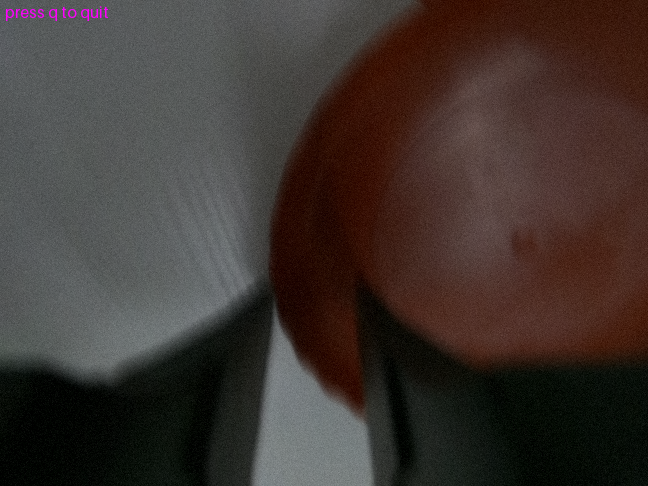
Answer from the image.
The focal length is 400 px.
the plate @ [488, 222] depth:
13.0 cm.
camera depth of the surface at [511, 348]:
15.7 cm.
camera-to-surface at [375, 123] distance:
11.3 cm.
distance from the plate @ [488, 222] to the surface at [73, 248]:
14.0 cm.
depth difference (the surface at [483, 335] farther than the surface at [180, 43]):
4.9 cm.
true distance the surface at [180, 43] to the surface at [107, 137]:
3.6 cm.
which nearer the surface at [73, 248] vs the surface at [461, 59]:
The surface at [461, 59].
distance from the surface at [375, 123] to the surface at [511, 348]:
10.7 cm.
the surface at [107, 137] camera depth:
11.7 cm.
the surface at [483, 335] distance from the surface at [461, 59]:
10.1 cm.
